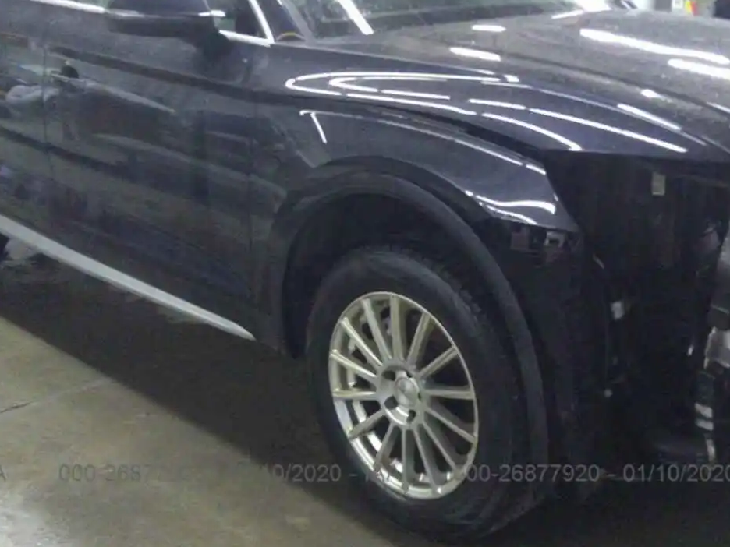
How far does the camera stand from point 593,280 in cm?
213

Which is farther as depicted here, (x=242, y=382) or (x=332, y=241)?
(x=242, y=382)

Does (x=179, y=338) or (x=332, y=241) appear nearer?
(x=332, y=241)

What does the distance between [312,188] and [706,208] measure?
2.99ft

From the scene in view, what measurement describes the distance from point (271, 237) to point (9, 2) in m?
1.51

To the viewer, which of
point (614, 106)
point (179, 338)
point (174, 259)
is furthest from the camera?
point (179, 338)

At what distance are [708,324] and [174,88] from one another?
1534 mm

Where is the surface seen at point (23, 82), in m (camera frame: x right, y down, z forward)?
(-1.10, -0.62, 3.38)

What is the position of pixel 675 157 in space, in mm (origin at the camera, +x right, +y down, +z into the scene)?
(597, -222, 1943)

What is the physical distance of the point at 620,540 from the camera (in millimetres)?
2564

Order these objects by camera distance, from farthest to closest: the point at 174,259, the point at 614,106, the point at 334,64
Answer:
the point at 174,259, the point at 334,64, the point at 614,106

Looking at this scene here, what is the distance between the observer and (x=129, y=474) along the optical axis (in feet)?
9.62

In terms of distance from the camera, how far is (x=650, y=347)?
224cm

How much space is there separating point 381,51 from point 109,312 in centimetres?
203

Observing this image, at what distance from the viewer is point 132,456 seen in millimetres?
3027

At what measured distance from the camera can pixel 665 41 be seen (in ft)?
8.26

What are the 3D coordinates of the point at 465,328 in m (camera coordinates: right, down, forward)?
(0.22, 0.12, 2.23)

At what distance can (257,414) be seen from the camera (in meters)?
3.25

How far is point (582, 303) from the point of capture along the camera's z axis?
211cm

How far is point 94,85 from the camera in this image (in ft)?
10.1

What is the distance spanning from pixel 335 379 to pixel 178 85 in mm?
904

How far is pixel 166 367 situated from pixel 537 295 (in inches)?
71.4

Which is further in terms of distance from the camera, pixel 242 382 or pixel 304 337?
pixel 242 382
